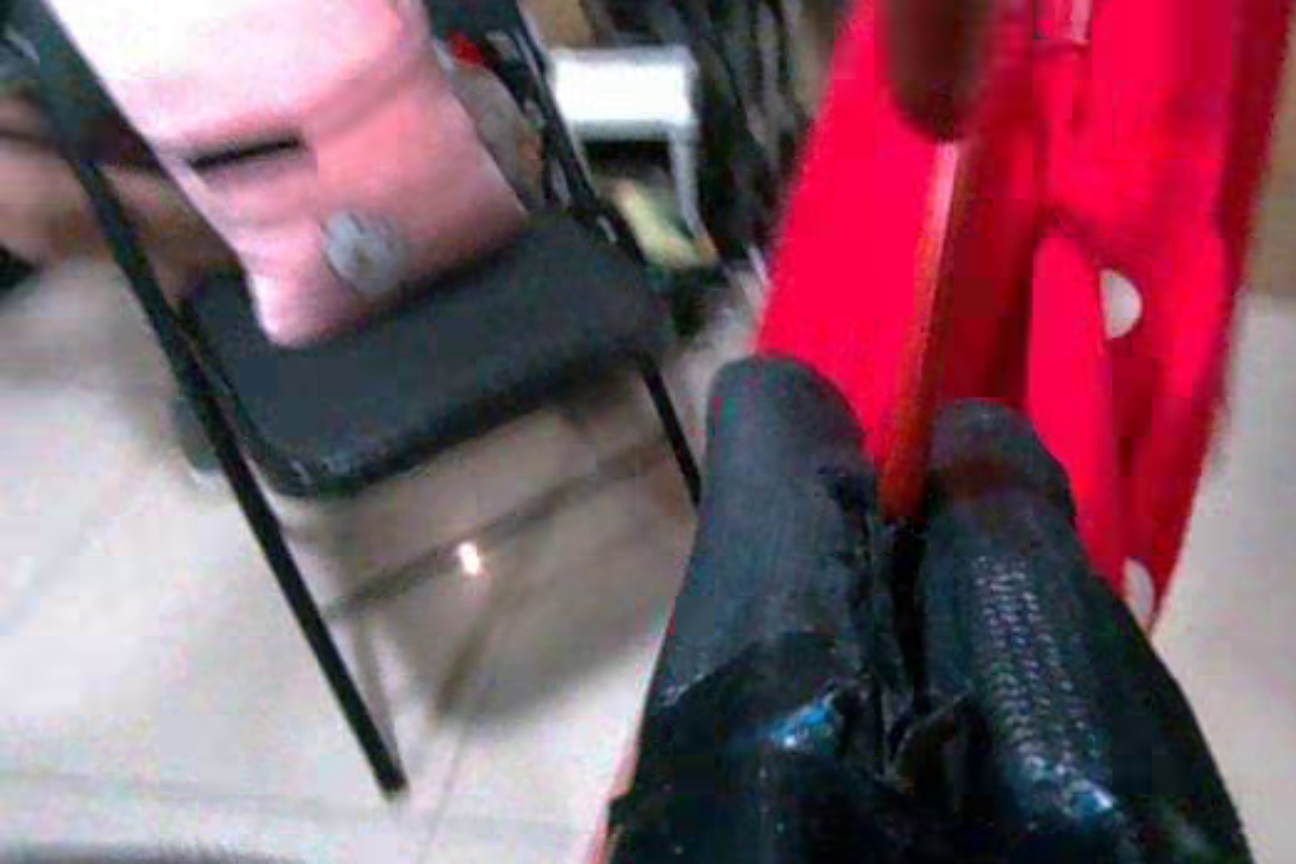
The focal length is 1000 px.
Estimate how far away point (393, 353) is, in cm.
89.3
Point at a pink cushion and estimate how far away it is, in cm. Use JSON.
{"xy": [261, 23], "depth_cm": 83.8}
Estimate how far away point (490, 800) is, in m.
0.931
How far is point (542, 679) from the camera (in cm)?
102.5
